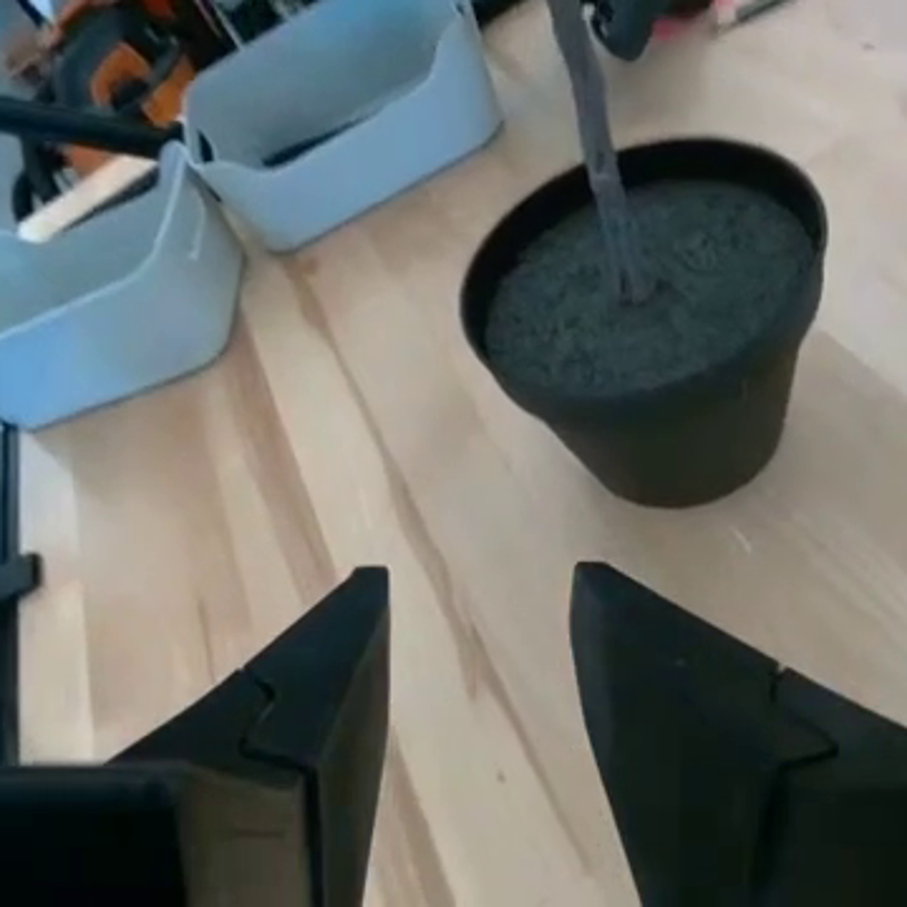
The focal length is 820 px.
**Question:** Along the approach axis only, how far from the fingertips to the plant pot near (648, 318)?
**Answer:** About 17.7 cm.

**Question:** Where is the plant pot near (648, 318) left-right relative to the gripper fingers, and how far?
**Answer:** 7.3 cm right.

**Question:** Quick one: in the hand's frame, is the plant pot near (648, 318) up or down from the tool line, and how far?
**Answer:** 0.3 cm up.

